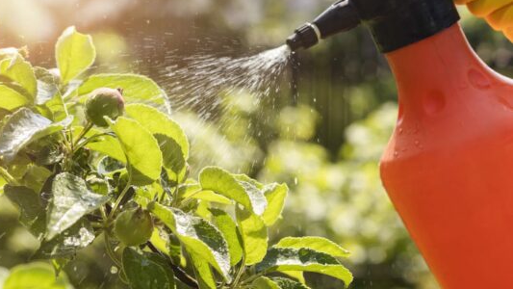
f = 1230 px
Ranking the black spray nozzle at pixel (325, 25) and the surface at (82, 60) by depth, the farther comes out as the black spray nozzle at pixel (325, 25).
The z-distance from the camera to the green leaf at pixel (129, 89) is 29.3 inches.
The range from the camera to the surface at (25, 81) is 26.6 inches.
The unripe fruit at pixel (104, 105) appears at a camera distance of 26.4 inches.
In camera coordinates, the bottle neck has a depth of 32.5 inches.
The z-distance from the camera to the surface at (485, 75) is 32.8 inches.
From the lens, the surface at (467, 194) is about 31.5 inches away.
